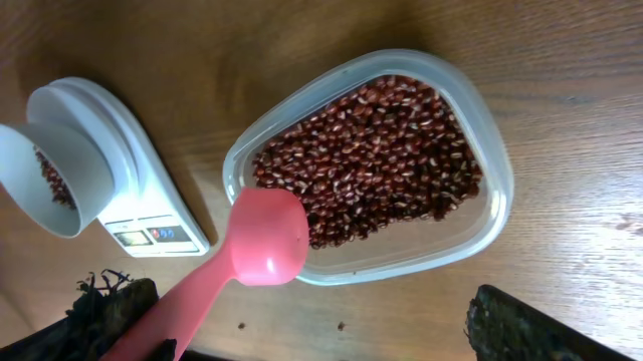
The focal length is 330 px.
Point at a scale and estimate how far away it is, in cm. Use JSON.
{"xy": [146, 219], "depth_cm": 37.1}
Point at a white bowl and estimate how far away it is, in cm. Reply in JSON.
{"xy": [72, 154], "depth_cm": 29.1}
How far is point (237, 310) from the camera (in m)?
0.426
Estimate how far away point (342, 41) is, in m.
0.217
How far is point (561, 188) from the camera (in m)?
0.205
